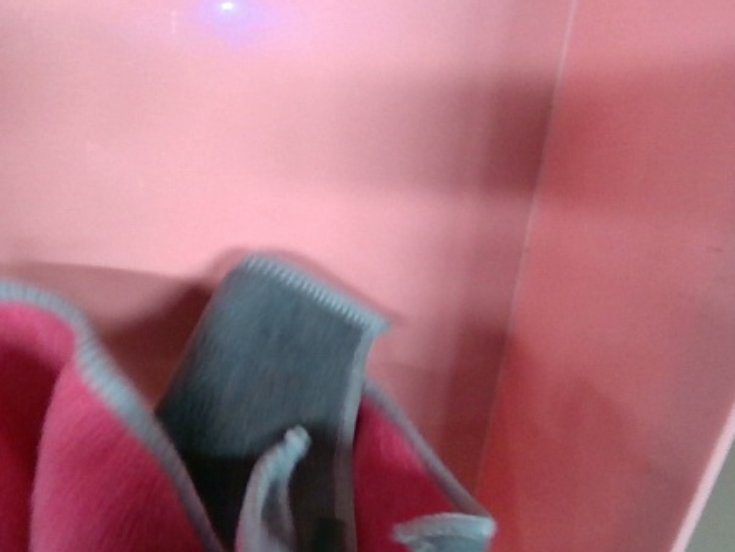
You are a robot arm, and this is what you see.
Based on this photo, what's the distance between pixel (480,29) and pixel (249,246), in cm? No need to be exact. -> 10 centimetres
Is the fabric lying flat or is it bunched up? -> The fabric is bunched up, with folds and corners sticking up.
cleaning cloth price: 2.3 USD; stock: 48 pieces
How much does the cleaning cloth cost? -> The cleaning cloth costs 2.3 USD.
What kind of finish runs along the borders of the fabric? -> The borders are finished with closely spaced grey overlock-style stitching.
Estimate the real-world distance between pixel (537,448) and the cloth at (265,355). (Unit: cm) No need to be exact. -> 10 centimetres
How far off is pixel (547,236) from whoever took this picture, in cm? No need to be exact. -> 21 centimetres
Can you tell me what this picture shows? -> It shows a blurry close-up of grey and deep pink fabric with stitched edges against smooth pink surfaces.
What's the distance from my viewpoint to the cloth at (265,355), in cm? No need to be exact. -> 19 centimetres
